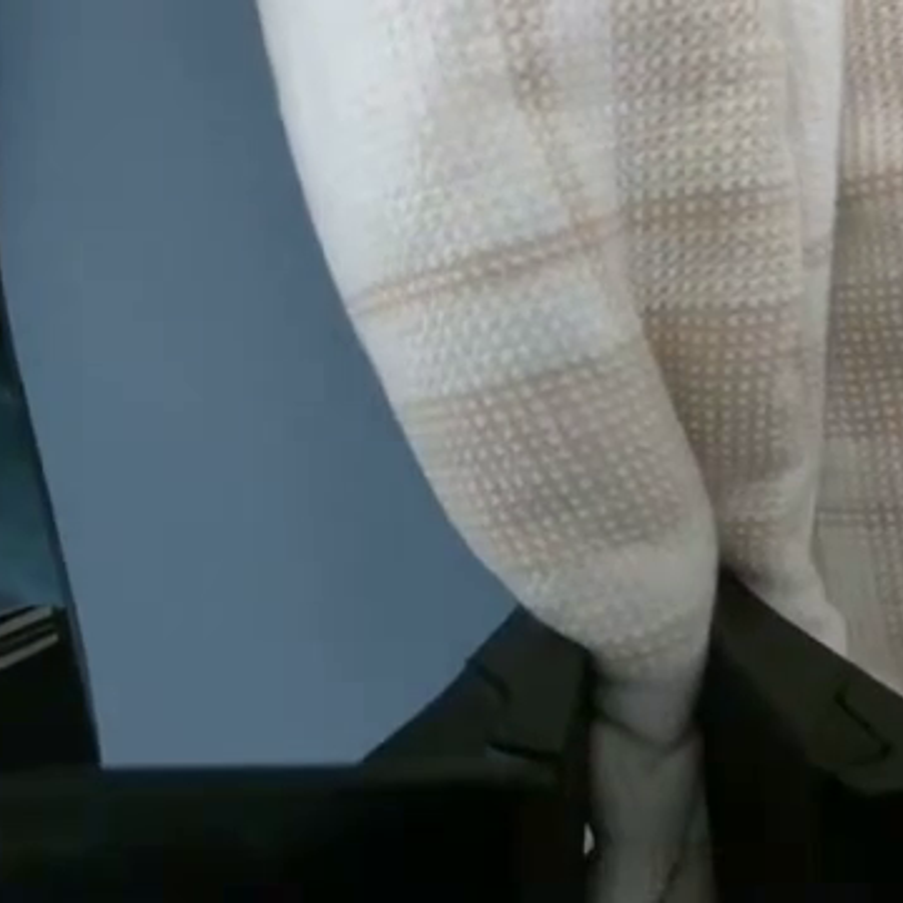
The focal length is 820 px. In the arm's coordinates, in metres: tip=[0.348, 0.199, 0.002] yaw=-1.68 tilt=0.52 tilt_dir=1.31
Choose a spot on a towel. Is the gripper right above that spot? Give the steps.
Towel: pixel (645, 638)
Spot straight below the gripper: (668, 575)
Error right in the image ≈ 0.011 m (measured parallel to the ground, though from here the point appears left of the landing spot)
Error up in the image ≈ 0.008 m (measured parallel to the ground, though from here the point appears below the landing spot)
Image right, in the arm's axes = (cos(yaw), sin(yaw)) = (cos(-1.68), sin(-1.68)) = (-0.109, -0.994)
Image up, in the arm's axes = (-sin(yaw), cos(yaw)) = (0.994, -0.109)
Move = error right × image right + error up × image up = 0.011 × (-0.109, -0.994) + 0.008 × (0.994, -0.109) = (0.007, -0.012) m
New position = tip + move = (0.348, 0.199) + (0.007, -0.012) = (0.355, 0.187) m
Length of the move = √(0.007² + (-0.012)²) = 0.014 m
Lined up (within 0.02 m)? 0.014 < 0.02, so yes
